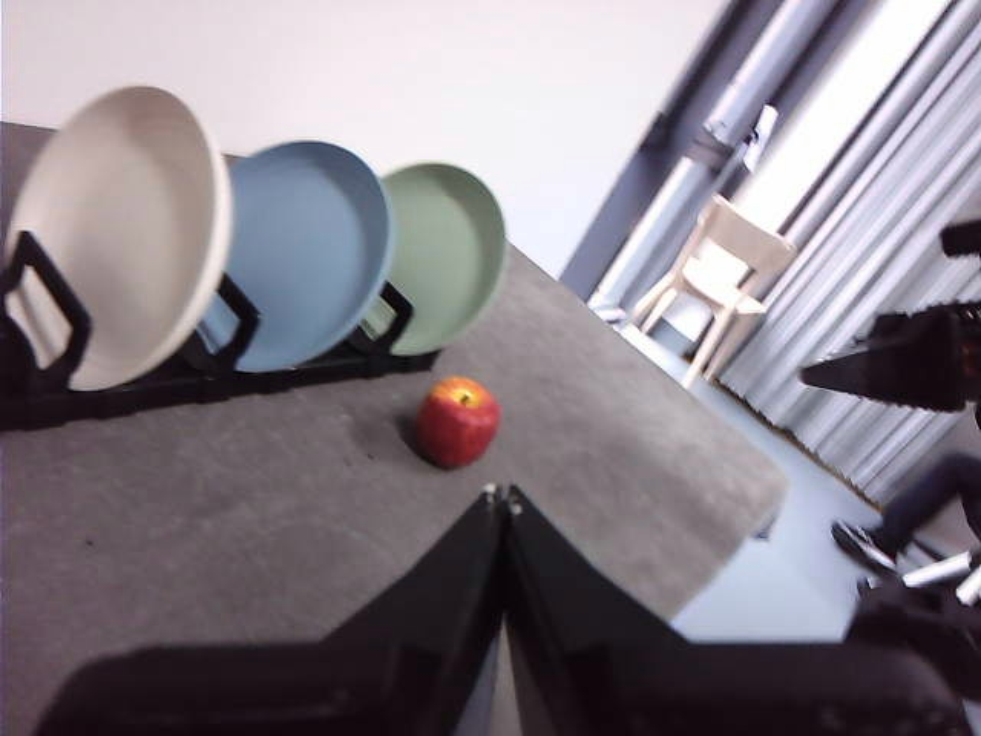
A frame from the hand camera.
Suppose another picture is butted against this photo's left edge. Is the black plate rack at (39, 399) nearer that shared border than the opposite edge?
yes
Gust hitting the black plate rack at (39, 399) on its outward-facing side: would it move left or right in the photo?
right
